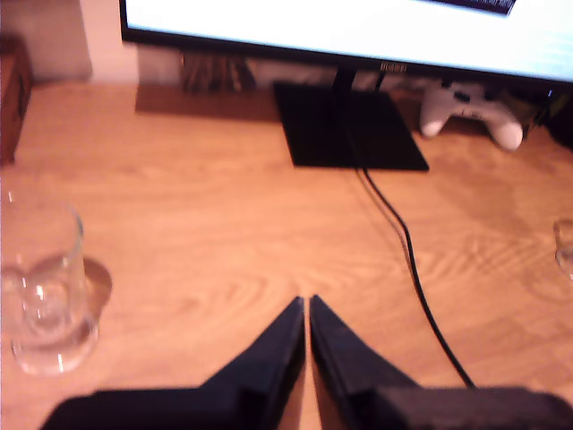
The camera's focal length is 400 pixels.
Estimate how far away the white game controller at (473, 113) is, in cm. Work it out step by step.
Actual size ≈ 14.4 cm
Endpoints: (422, 105), (518, 121)
Size in the image = √((518 − 422)² + (121 − 105)²) = 97 px
Distance = focal length × actual size / size in the image = 400 × 14.4 / 97 = 59.4 cm
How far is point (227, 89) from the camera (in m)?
0.56
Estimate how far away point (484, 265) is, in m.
0.44
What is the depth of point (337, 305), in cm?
36.3
